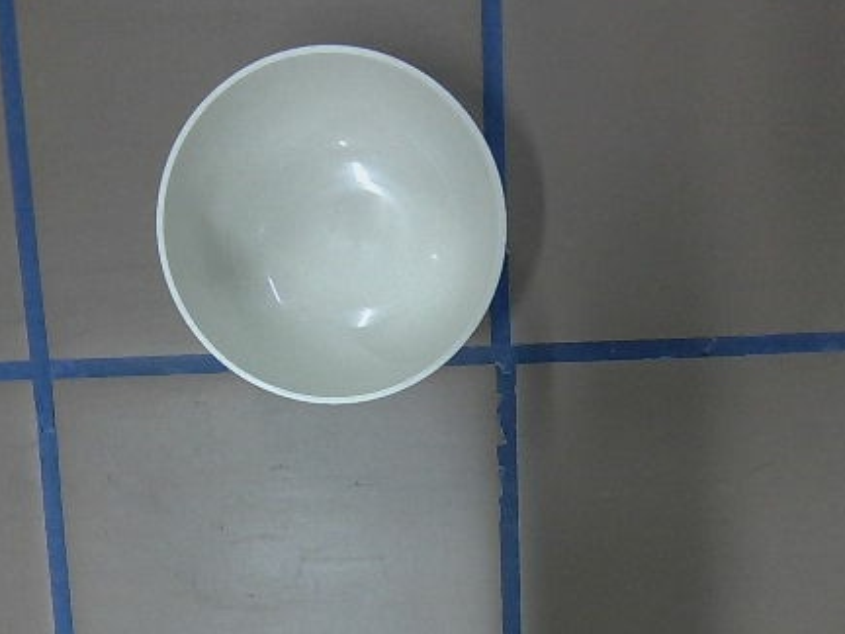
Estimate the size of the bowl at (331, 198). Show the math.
Real size: about 15.7 cm
Edge pixels: (331, 45), (331, 402)
Size in the image = 402 - 45 = 357 px
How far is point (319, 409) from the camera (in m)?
0.480
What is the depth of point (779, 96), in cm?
44.0
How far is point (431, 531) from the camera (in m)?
0.487
